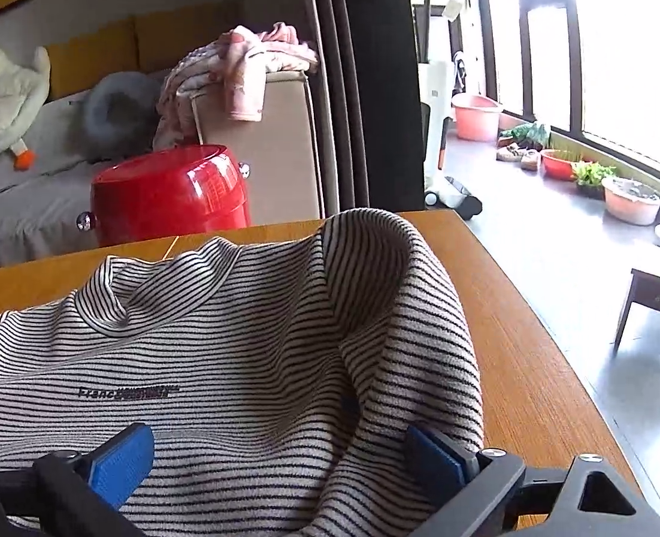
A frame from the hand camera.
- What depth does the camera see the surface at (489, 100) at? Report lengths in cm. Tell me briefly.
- Maybe 336.7 cm.
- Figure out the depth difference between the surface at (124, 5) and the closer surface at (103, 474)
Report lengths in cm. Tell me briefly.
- About 126.1 cm.
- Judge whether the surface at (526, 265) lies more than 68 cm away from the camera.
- Yes.
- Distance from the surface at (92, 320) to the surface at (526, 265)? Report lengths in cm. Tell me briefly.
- Just about 147.2 cm.
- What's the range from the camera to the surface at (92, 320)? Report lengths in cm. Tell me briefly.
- The depth is 24.7 cm.
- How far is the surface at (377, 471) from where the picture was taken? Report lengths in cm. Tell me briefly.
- I'd say 13.1 cm.
